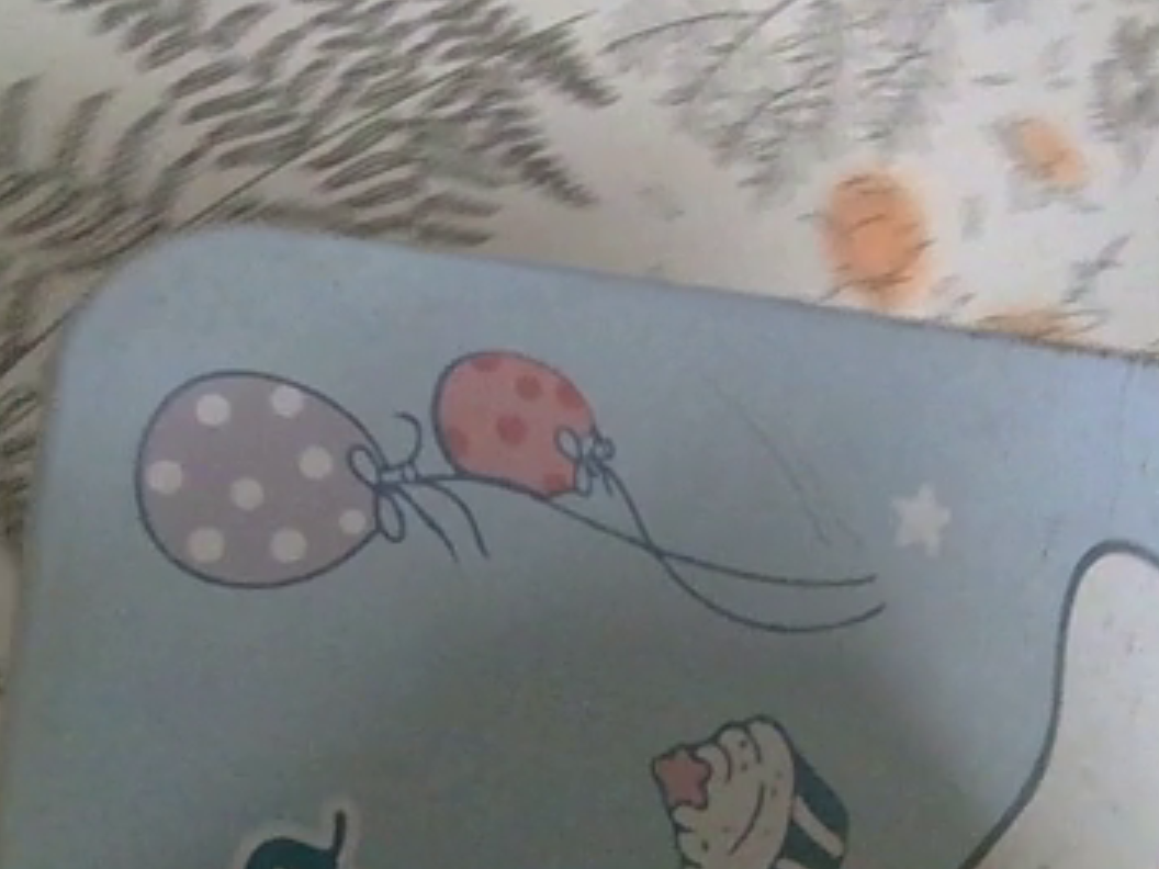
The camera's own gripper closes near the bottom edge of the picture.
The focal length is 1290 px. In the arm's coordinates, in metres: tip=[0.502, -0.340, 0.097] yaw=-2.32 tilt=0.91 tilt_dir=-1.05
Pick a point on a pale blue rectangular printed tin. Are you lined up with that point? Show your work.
Pale blue rectangular printed tin: at (584, 620)
Going straight down, the gripper lands at: (585, 830)
Error right in the image ≈ -0.002 m
Error up in the image ≈ 0.014 m
Image right, in the arm's axes = (cos(yaw), sin(yaw)) = (cos(-2.32), sin(-2.32)) = (-0.681, -0.732)
Image up, in the arm's axes = (-sin(yaw), cos(yaw)) = (0.732, -0.681)
Move = error right × image right + error up × image up = -0.002 × (-0.681, -0.732) + 0.014 × (0.732, -0.681) = (0.012, -0.008) m
Target = tip + move = (0.502, -0.340) + (0.012, -0.008) = (0.514, -0.348) m
Length of the move = √(0.012² + (-0.008)²) = 0.014 m
Lined up (within 0.02 m)? 0.014 < 0.02, so yes
